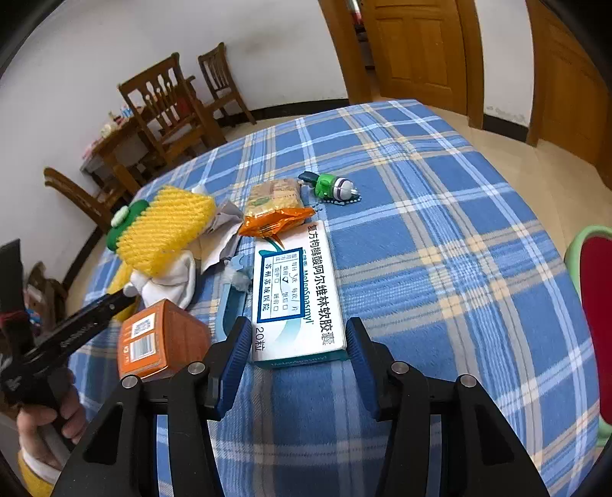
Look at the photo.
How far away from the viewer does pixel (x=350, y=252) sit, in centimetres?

Looks like 15.6 cm.

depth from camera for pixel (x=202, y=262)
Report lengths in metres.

Approximately 0.178 m.

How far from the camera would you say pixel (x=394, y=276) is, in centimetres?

Around 13.6 cm.

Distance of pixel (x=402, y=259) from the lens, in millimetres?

140 mm or so.

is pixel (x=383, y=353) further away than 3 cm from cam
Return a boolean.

True

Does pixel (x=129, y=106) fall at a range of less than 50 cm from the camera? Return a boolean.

False

